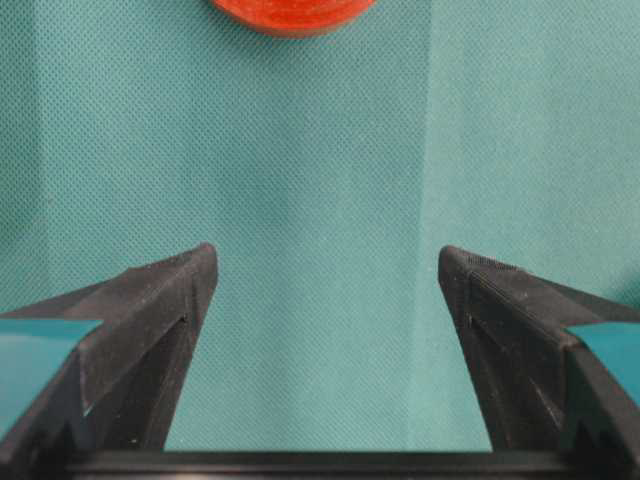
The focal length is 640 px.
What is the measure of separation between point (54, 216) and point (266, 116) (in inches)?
3.00

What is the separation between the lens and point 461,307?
0.490 feet

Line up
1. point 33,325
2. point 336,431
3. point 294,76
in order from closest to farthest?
point 33,325
point 294,76
point 336,431

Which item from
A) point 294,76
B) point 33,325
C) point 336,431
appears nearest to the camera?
point 33,325

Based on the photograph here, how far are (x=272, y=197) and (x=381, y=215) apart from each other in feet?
0.12

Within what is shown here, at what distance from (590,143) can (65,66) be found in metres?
0.17

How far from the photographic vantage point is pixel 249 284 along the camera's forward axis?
21.6cm

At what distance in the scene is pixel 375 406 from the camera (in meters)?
0.23

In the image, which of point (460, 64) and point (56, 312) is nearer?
point (56, 312)

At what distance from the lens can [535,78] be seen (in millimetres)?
213

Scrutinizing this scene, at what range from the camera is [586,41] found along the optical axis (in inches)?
8.33

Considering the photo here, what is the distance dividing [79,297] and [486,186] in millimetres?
145

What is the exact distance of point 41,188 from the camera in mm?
204

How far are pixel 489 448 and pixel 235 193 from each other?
133 mm

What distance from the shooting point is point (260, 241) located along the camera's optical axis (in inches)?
8.43

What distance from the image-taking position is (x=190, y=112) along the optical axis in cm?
20.5

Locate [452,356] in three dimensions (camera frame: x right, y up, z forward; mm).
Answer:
(51, -43, 228)

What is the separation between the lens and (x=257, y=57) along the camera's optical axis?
8.01 inches

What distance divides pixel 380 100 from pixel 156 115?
0.07m

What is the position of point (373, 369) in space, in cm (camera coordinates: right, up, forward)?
(2.3, -4.7, 22.6)

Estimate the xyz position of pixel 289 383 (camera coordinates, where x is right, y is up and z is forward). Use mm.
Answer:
(-7, -52, 224)

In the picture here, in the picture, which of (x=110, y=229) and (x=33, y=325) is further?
(x=110, y=229)
